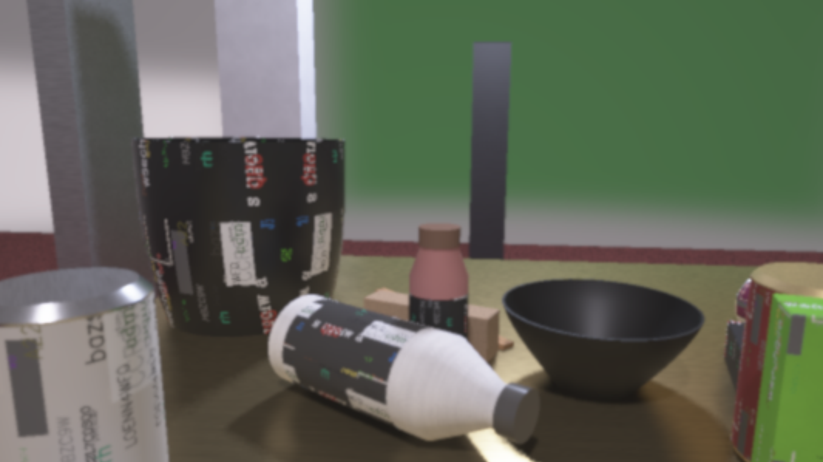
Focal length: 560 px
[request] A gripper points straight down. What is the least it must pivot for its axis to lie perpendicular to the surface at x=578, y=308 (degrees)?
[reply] 57 degrees.
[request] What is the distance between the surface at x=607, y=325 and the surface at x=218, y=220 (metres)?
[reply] 0.334 meters.
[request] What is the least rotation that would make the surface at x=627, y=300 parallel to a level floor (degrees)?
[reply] 61 degrees.
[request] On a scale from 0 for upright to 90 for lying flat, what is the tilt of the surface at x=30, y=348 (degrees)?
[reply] 0 degrees.
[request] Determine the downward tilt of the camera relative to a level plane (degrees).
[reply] 11 degrees.
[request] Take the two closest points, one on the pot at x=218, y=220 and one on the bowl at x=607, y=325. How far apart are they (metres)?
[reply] 0.183 meters.
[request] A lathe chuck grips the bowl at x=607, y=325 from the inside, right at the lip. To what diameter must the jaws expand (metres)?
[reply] 0.139 meters.
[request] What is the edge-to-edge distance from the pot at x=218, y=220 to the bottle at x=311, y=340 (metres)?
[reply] 0.086 meters.
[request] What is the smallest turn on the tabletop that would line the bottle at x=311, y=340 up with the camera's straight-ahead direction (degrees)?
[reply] 50 degrees.
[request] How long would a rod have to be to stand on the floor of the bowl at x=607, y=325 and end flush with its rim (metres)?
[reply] 0.057 meters.
